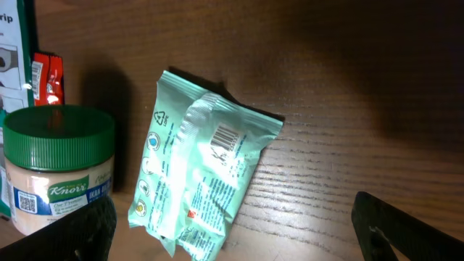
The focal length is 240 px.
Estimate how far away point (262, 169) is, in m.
0.155
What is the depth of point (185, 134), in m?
0.147
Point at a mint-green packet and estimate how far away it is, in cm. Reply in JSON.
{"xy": [204, 174], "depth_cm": 14.8}
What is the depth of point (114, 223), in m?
0.096
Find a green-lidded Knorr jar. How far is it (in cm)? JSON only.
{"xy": [59, 170], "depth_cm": 15.0}
